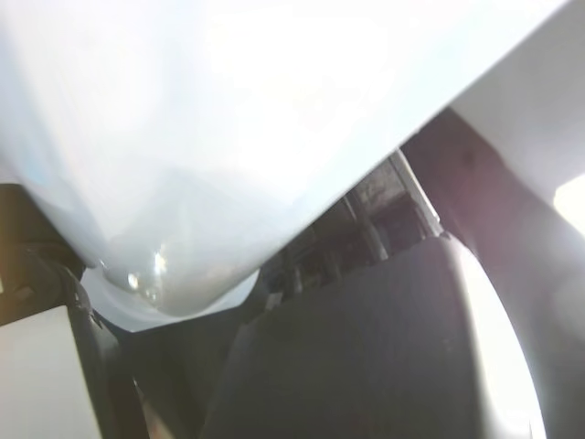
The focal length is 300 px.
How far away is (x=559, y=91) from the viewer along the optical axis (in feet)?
1.137

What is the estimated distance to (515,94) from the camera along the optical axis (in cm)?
36.6

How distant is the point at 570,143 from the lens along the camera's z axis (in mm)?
360

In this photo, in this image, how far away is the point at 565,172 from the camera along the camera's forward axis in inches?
14.58

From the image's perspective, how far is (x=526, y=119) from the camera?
36.9 centimetres

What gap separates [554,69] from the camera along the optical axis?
1.118 ft
